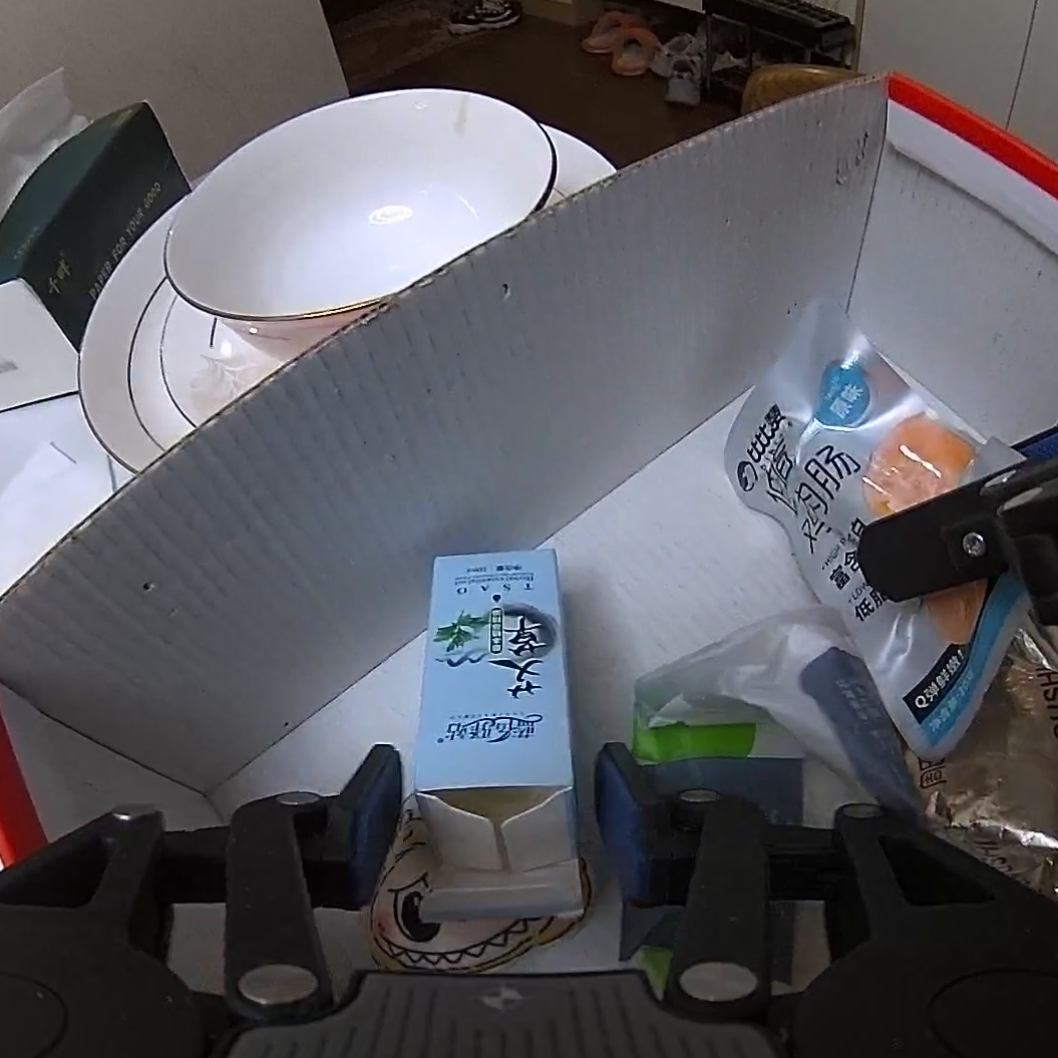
- Quick check: is the light blue carton near (493,767) too wide for fingers that open to 10 millimetres?
- yep
- In the image, to move the white bowl near (348,202) to the light blue carton near (493,767), is the direction down or up?
- down
- So to get the white bowl near (348,202) to the light blue carton near (493,767), are we moving it closer to the camera or farther from the camera?
- closer
